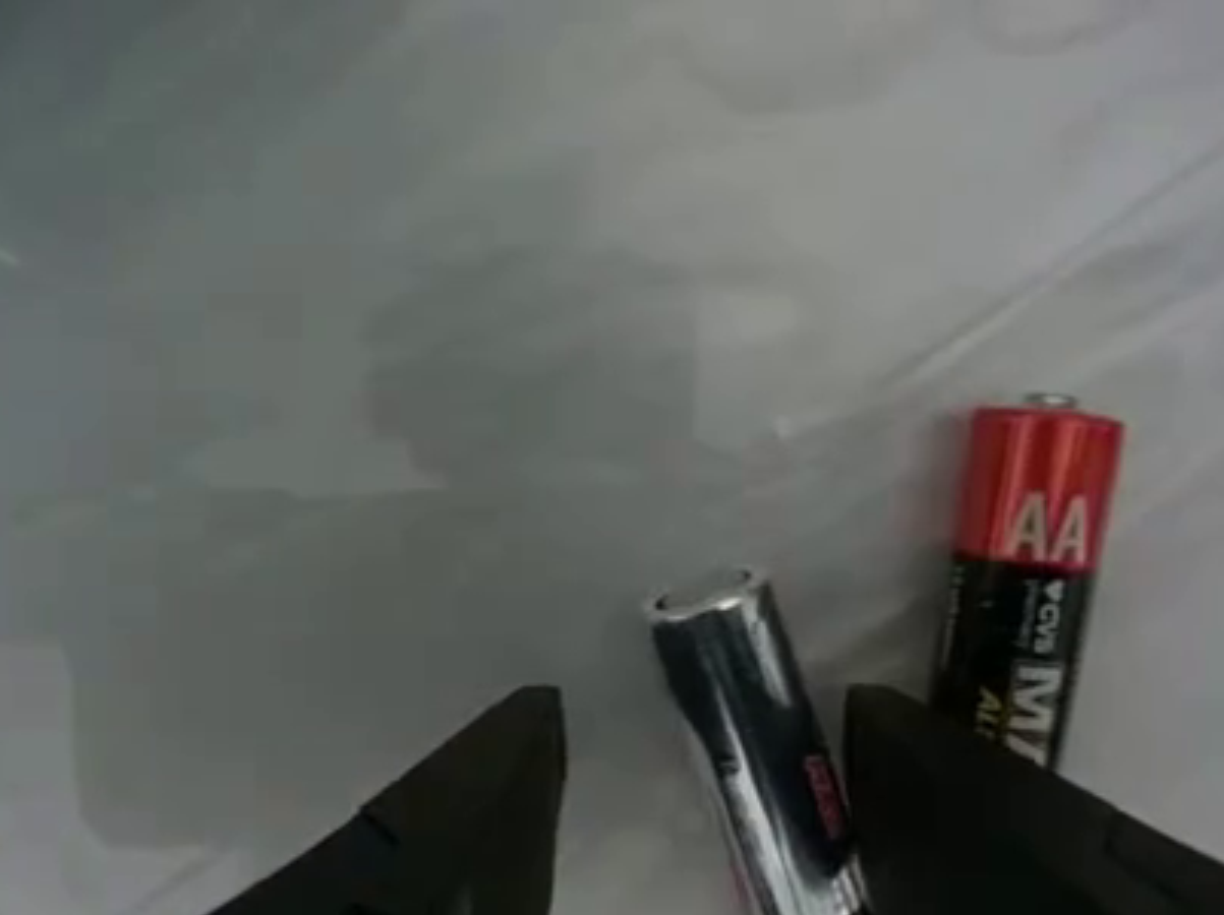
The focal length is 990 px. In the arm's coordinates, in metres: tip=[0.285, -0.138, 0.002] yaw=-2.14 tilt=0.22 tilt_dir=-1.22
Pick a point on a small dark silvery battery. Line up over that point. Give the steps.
Small dark silvery battery: pixel (776, 800)
Where the gripper would land: (693, 730)
Gap right in the picture ≈ 0.006 m
Gap up in the picture ≈ -0.004 m
Picture right, in the arm's axes = (cos(yaw), sin(yaw)) = (cos(-2.14), sin(-2.14)) = (-0.539, -0.842)
Picture up, in the arm's axes = (-sin(yaw), cos(yaw)) = (0.842, -0.539)
Move = gap right × picture right + gap up × picture up = 0.006 × (-0.539, -0.842) + (-0.004) × (0.842, -0.539) = (-0.007, -0.003) m
Target = tip + move = (0.285, -0.138) + (-0.007, -0.003) = (0.278, -0.141) m
Length of the move = √((-0.007)² + (-0.003)²) = 0.008 m
Lined up before moving (within 0.02 m)? 0.008 < 0.02, so yes
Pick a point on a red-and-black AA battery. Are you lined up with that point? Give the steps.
Red-and-black AA battery: pixel (1021, 581)
Where the gripper would land: (693, 730)
Gap right in the picture ≈ 0.031 m
Gap up in the picture ≈ 0.019 m
Picture right, in the arm's axes = (cos(yaw), sin(yaw)) = (cos(-2.14), sin(-2.14)) = (-0.539, -0.842)
Picture up, in the arm's axes = (-sin(yaw), cos(yaw)) = (0.842, -0.539)
Move = gap right × picture right + gap up × picture up = 0.031 × (-0.539, -0.842) + 0.019 × (0.842, -0.539) = (-0.001, -0.036) m
Target = tip + move = (0.285, -0.138) + (-0.001, -0.036) = (0.284, -0.174) m
Length of the move = √((-0.001)² + (-0.036)²) = 0.036 m
Lined up (within 0.02 m)? 0.036 ≥ 0.02, so no
